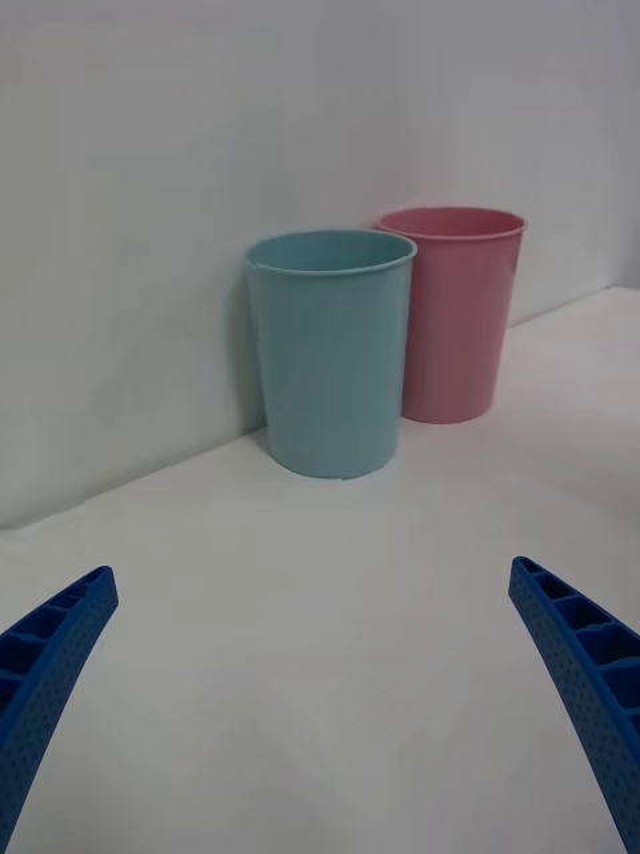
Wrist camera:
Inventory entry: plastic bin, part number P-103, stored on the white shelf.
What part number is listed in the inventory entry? P-103
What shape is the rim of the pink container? Round
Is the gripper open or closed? The gripper is open.
From this photo, how wide is the light blue bin at column 331, row 351? (in centimeters) Round it. Digits only. 15
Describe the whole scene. Two plastic containers, one light blue and one pink, stand next to each other on a white surface against a white wall. The blue one is in front and partly hides the pink one. Two blue gripper fingers come in from the lower left and lower right edges.
What's the end-to-end length of the light blue bin at column 331, row 351? (in centimeters) Round it. Digits only. 27
